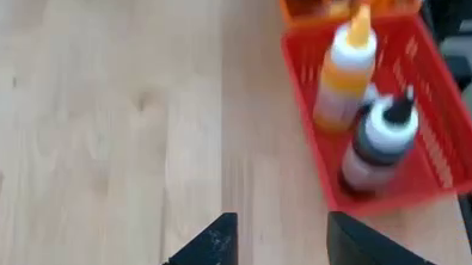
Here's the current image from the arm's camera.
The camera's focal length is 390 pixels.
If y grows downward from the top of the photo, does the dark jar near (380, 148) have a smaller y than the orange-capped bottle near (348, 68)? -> no
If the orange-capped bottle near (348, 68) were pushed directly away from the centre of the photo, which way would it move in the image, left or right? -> right
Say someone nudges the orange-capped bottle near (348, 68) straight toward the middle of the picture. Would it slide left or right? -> left
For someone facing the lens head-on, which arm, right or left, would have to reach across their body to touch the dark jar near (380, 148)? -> right
